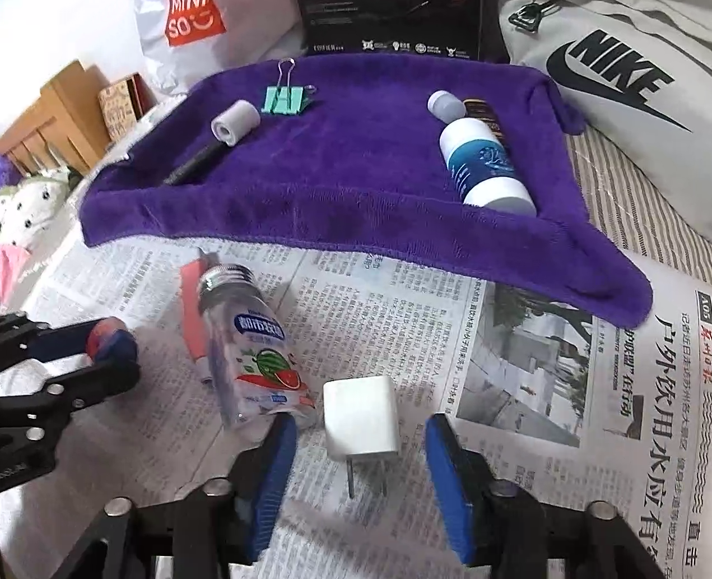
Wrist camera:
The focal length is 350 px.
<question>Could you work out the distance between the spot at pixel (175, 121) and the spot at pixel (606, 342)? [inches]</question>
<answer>15.2</answer>
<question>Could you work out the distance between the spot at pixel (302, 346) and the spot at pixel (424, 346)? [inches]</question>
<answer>2.3</answer>
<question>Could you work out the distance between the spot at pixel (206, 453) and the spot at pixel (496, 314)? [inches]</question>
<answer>6.0</answer>
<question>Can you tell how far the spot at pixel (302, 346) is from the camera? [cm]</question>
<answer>16.2</answer>
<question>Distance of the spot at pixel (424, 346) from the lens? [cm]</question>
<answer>15.4</answer>
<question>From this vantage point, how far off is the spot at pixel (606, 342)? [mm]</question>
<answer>139</answer>
